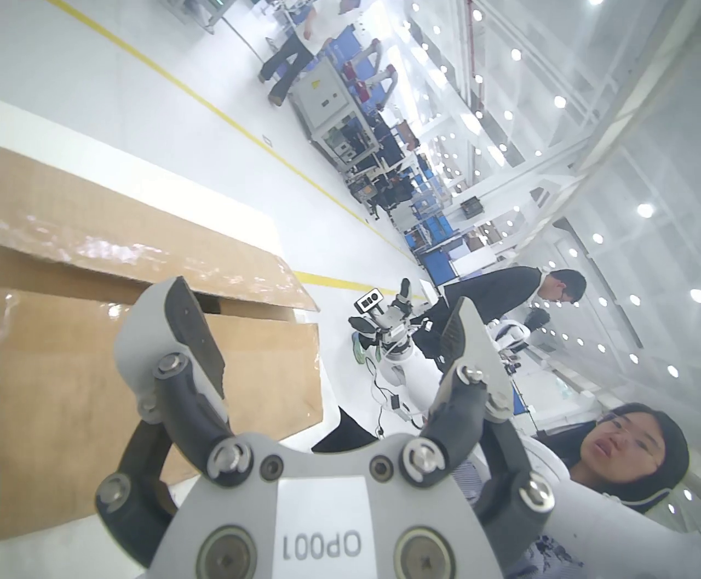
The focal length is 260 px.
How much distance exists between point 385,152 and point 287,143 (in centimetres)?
254.5

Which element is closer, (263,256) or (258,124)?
(263,256)

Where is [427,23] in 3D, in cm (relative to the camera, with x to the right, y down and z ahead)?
(221.1, -608.3, 566.8)

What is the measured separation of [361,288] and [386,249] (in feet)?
8.897

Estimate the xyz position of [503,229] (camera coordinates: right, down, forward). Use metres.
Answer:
(5.142, -1.697, 7.745)

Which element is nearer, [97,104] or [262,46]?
[97,104]

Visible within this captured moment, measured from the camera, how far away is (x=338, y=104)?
159.82 inches

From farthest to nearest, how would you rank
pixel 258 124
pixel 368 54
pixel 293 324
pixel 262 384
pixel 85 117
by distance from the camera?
pixel 368 54 > pixel 258 124 > pixel 85 117 > pixel 293 324 > pixel 262 384

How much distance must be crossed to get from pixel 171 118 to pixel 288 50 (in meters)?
2.858

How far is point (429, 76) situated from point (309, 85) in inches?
164.50

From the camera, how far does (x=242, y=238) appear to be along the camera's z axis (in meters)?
0.630

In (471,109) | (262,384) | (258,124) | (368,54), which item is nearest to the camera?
(262,384)

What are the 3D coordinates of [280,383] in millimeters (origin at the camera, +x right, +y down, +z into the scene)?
(-58, 107, 286)

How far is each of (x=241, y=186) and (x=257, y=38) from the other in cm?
443.2

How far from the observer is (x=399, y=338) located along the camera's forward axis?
55.7 cm

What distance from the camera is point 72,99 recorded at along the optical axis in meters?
1.050

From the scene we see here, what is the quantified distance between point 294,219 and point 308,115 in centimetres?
282.2

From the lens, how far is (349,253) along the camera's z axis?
3.382 m

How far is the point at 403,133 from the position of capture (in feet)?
18.282

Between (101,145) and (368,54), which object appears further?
(368,54)

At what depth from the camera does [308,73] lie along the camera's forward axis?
431.8 centimetres

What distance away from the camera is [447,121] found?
703.1 cm

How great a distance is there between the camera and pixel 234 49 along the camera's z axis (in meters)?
3.239
